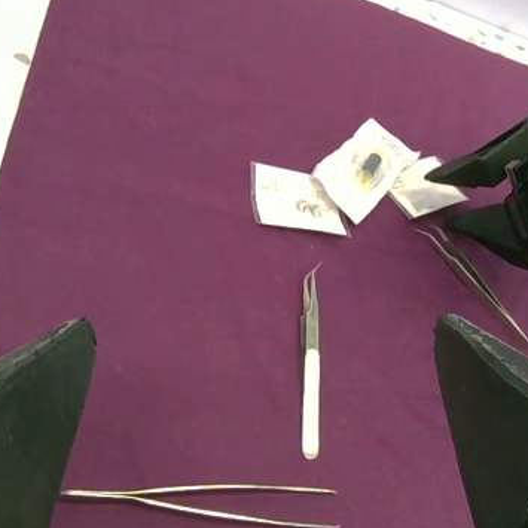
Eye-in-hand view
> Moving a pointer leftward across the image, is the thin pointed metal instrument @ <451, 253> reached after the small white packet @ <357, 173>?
No
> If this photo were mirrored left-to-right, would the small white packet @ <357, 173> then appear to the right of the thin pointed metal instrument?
Yes
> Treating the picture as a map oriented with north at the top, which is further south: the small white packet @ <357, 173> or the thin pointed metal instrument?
The thin pointed metal instrument
